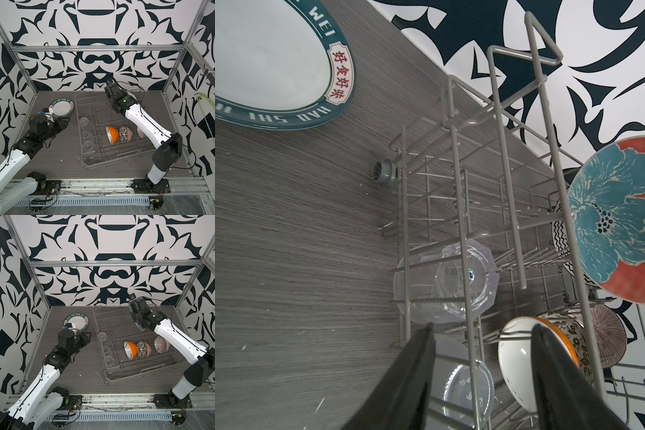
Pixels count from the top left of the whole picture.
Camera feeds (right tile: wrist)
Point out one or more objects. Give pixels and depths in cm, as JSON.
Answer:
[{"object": "teal-rimmed plate", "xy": [240, 55], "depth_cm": 28.1}]

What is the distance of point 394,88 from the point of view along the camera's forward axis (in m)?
0.40

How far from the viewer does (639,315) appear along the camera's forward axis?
590mm

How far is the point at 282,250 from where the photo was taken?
264 millimetres

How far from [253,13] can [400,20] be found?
0.24 meters

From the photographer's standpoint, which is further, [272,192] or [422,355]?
[272,192]

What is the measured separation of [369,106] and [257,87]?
0.12 m

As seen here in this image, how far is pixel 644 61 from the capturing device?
0.42 meters

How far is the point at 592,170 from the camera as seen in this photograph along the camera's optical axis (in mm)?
333

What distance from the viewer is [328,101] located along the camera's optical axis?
311 millimetres

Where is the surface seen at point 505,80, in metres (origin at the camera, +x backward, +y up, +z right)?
(-0.514, 0.286, 0.171)

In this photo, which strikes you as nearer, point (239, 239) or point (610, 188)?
point (239, 239)

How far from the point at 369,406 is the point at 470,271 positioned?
0.16m

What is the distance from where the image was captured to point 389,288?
0.31 meters

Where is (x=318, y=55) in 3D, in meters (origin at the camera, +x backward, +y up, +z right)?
(-0.324, 0.184, -0.132)

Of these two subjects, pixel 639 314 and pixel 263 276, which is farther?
pixel 639 314

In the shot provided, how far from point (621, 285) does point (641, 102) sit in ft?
1.57

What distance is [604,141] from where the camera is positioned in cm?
62.6
